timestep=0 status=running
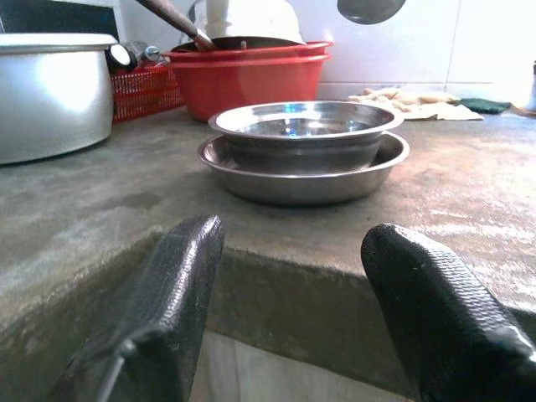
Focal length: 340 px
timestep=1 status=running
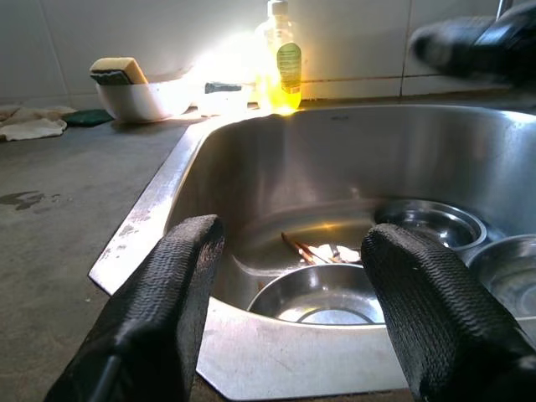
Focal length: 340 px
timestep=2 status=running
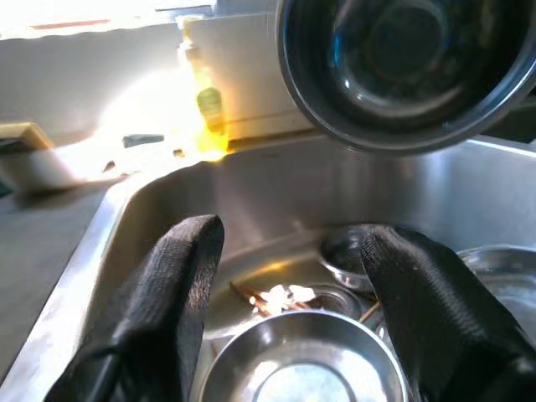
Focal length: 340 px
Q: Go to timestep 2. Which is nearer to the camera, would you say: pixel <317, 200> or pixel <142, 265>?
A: pixel <142, 265>
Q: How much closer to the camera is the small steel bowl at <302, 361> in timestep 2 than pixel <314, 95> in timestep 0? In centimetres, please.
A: 18.9 centimeters
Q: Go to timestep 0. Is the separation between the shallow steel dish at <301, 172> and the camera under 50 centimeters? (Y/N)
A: Y
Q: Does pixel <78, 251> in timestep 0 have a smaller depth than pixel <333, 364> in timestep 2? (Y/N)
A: Y
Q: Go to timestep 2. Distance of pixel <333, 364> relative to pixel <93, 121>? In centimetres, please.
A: 48.1 centimeters
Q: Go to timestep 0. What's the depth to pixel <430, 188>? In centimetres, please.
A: 27.4 centimeters
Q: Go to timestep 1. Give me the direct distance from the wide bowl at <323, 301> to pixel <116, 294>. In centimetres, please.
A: 37.4 centimeters
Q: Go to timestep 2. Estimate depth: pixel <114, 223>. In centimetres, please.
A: 32.4 centimeters
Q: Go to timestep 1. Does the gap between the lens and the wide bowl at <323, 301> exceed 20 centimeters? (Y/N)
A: Y
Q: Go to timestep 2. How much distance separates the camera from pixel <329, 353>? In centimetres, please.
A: 38.0 centimeters
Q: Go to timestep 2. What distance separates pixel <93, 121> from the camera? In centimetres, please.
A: 52.3 centimeters
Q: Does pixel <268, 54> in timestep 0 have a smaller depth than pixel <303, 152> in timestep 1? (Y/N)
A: Y
